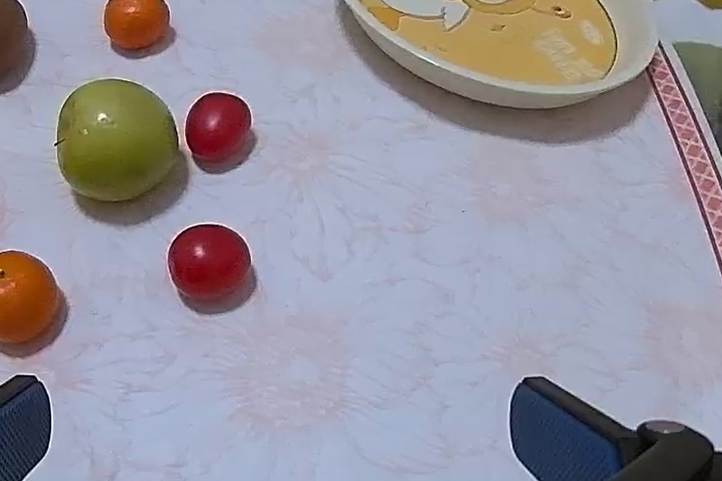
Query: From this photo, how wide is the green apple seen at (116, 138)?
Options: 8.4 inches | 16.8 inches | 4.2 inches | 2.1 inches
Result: 2.1 inches
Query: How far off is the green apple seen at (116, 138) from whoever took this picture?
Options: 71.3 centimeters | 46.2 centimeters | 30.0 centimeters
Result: 30.0 centimeters
